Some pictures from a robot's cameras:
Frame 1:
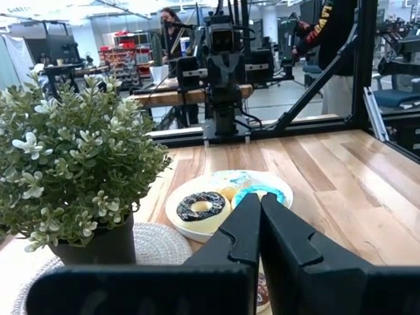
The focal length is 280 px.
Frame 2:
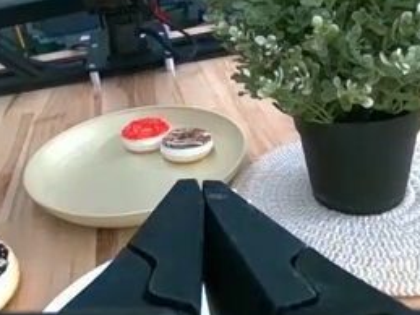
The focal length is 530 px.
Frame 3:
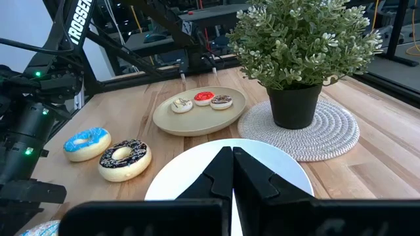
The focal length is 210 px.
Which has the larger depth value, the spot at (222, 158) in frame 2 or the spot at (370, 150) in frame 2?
the spot at (222, 158) in frame 2
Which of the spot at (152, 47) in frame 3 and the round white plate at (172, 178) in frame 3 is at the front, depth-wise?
the round white plate at (172, 178) in frame 3
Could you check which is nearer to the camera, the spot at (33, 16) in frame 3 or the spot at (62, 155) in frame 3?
the spot at (62, 155) in frame 3
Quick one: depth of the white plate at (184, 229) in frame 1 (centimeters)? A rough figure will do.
39 centimeters
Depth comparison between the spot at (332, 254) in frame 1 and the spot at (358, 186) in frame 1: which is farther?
the spot at (358, 186) in frame 1
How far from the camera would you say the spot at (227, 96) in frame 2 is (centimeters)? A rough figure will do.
63 centimeters
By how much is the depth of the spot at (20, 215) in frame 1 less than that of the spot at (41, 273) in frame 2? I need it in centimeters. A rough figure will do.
15 centimeters
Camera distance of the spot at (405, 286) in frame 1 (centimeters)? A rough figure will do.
3 centimeters
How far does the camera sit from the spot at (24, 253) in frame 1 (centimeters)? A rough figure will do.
42 centimeters
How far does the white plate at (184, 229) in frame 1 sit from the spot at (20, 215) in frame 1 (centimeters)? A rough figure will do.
20 centimeters
